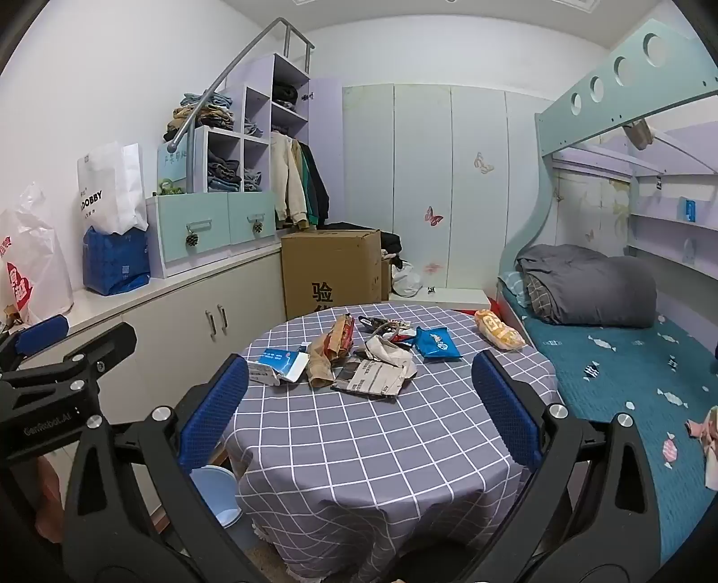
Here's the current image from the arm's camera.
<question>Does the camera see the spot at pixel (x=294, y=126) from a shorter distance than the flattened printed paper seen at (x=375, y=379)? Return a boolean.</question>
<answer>false</answer>
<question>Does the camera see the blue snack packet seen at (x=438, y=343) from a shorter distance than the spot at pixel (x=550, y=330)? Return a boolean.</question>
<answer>true</answer>
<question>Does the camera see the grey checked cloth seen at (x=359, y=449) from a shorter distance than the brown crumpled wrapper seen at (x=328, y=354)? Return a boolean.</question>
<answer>true</answer>
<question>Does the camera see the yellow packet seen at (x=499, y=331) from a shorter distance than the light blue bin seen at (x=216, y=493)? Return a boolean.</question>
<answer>true</answer>
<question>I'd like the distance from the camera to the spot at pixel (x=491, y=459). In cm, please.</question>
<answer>24.1 cm</answer>
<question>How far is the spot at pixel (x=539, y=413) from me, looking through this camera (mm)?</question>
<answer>65 mm</answer>
